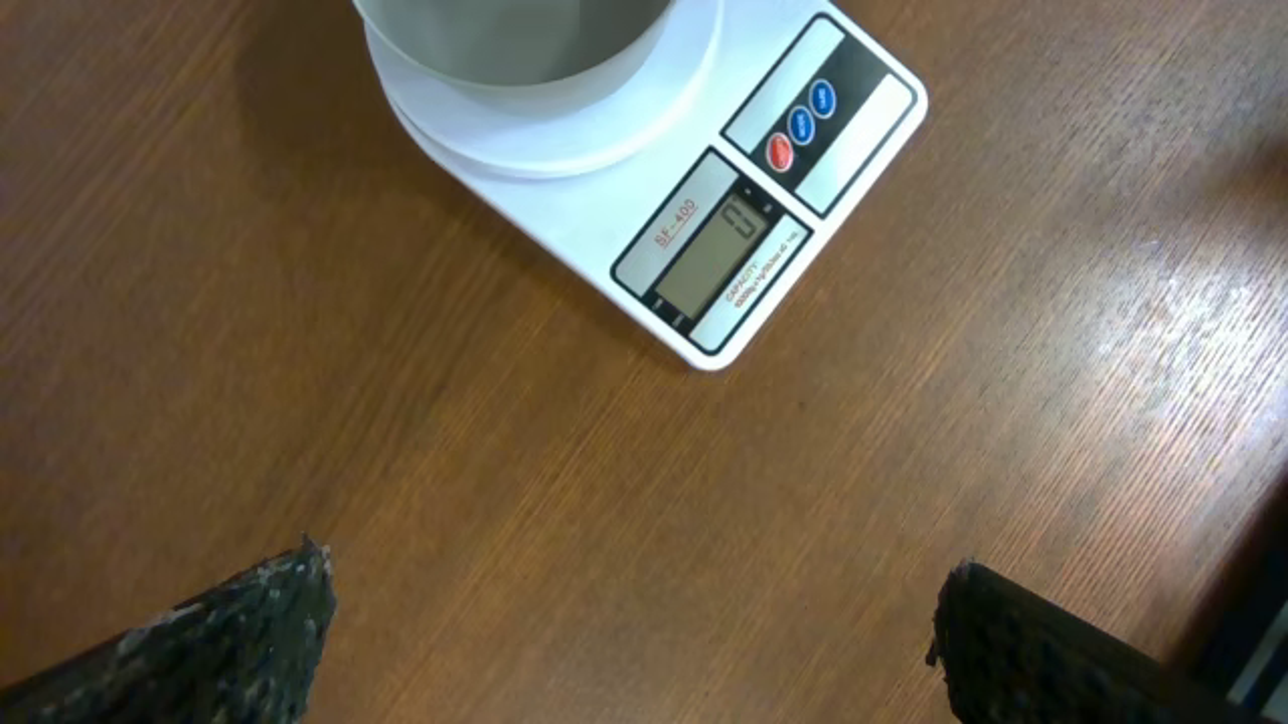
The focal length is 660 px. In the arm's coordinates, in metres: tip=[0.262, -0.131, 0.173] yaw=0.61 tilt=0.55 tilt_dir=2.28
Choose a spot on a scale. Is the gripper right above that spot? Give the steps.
Scale: at (687, 184)
Spot straight below the gripper: (668, 482)
Gap right in the picture ≈ 0.007 m
Gap up in the picture ≈ 0.122 m
Picture right, in the arm's axes = (cos(yaw), sin(yaw)) = (cos(0.61), sin(0.61)) = (0.820, 0.573)
Picture up, in the arm's axes = (-sin(yaw), cos(yaw)) = (-0.573, 0.820)
Move = gap right × picture right + gap up × picture up = 0.007 × (0.820, 0.573) + 0.122 × (-0.573, 0.820) = (-0.064, 0.104) m
New position = tip + move = (0.262, -0.131) + (-0.064, 0.104) = (0.198, -0.027) m
Length of the move = √((-0.064)² + 0.104²) = 0.122 m
Lined up (within 0.02 m)? 0.122 ≥ 0.02, so no
